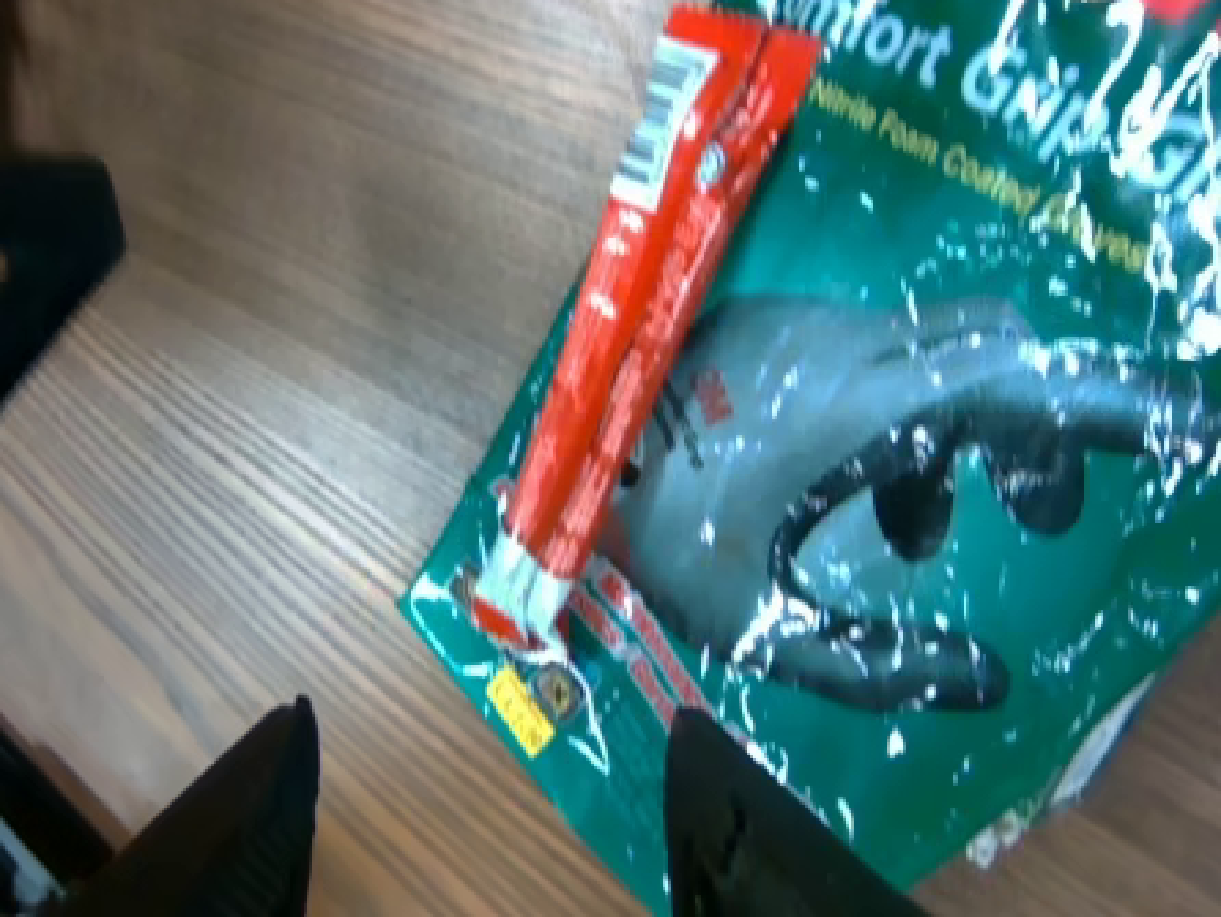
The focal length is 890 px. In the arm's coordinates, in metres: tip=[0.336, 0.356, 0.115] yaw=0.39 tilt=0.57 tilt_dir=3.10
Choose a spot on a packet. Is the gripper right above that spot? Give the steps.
Packet: pixel (1006, 422)
Going straight down, the gripper lands at: (740, 511)
Gap right in the picture ≈ 0.044 m
Gap up in the picture ≈ 0.025 m
Picture right, in the arm's axes = (cos(yaw), sin(yaw)) = (cos(0.39), sin(0.39)) = (0.925, 0.380)
Picture up, in the arm's axes = (-sin(yaw), cos(yaw)) = (-0.380, 0.925)
Move = gap right · picture right + gap up · picture up = 0.044 · (0.925, 0.380) + 0.025 · (-0.380, 0.925) = (0.031, 0.040) m
Target = tip + move = (0.336, 0.356) + (0.031, 0.040) = (0.367, 0.396) m
Length of the move = √(0.031² + 0.040²) = 0.051 m
Lined up (within 0.02 m)? 0.051 ≥ 0.02, so no
